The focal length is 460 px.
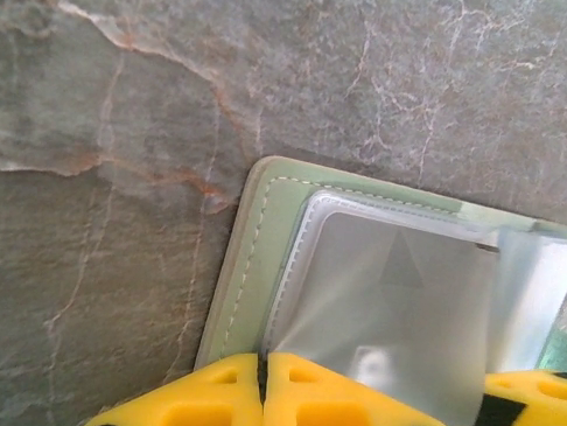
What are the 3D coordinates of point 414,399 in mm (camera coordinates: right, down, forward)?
(33, 47, 119)

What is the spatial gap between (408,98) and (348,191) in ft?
0.081

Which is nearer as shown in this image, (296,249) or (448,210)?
(296,249)

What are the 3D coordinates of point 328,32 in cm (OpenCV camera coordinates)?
(0.8, -3.2, 8.1)

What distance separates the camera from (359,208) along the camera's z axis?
9.7 cm

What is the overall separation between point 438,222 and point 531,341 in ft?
0.260

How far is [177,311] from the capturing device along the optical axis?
0.082 m

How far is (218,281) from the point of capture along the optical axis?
0.280 ft

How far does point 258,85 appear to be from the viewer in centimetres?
7.6

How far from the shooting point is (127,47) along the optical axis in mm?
62

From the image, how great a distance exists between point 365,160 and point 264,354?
45mm

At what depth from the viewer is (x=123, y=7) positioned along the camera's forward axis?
60mm

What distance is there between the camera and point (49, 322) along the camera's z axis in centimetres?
6.9

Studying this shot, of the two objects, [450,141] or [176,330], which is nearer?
[176,330]

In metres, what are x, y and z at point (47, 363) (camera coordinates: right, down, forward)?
(-0.037, 0.024, 0.071)

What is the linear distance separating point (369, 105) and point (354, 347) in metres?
0.054

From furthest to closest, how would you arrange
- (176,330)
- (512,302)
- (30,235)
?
(512,302)
(176,330)
(30,235)

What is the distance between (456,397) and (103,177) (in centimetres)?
10.5

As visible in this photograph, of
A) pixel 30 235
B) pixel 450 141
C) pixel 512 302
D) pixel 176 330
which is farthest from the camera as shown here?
pixel 512 302

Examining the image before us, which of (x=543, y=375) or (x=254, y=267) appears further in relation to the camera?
(x=543, y=375)

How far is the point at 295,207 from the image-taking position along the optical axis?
0.087 metres

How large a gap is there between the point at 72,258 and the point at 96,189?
0.44 inches

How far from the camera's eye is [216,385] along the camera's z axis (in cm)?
7.6
